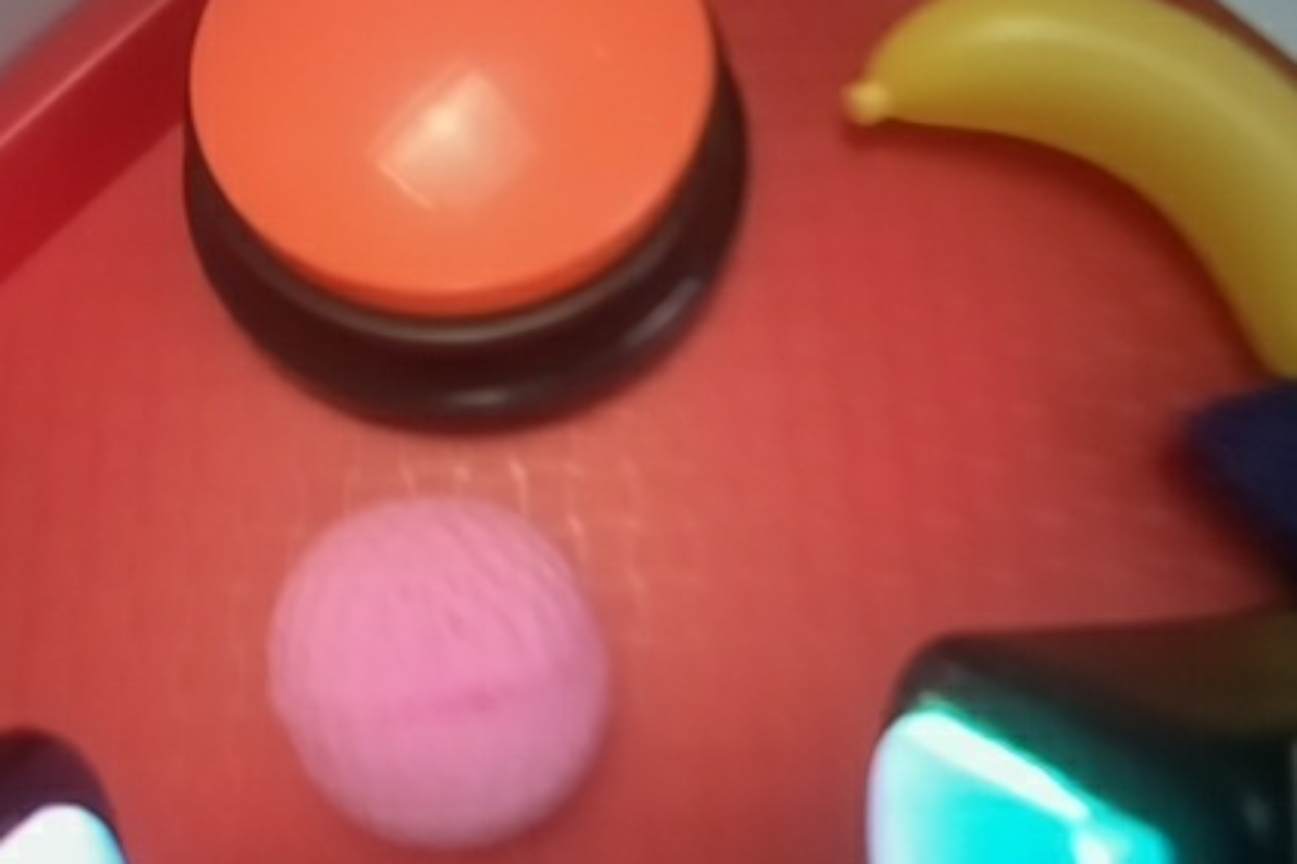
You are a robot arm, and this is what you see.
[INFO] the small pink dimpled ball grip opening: 0.039 m
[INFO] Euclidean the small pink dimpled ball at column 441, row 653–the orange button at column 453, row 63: 0.074 m
